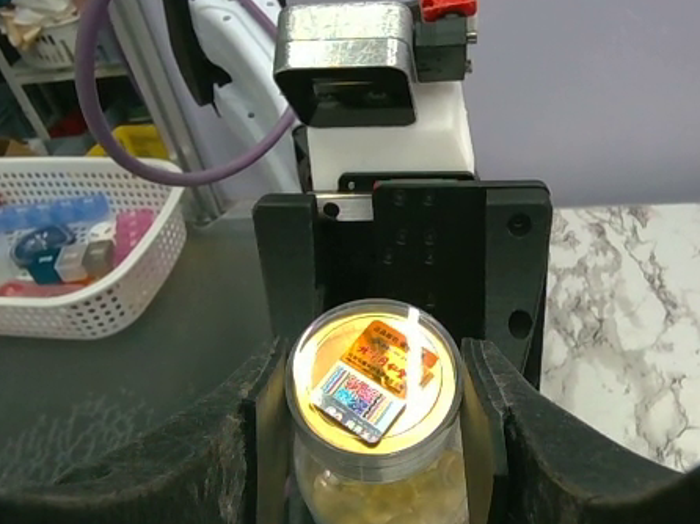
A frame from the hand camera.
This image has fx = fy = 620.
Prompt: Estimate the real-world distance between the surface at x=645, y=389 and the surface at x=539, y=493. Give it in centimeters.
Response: 52.6 cm

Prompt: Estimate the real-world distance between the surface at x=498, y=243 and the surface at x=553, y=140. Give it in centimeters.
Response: 54.9 cm

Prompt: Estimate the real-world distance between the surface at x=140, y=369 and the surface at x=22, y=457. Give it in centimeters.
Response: 12.4 cm

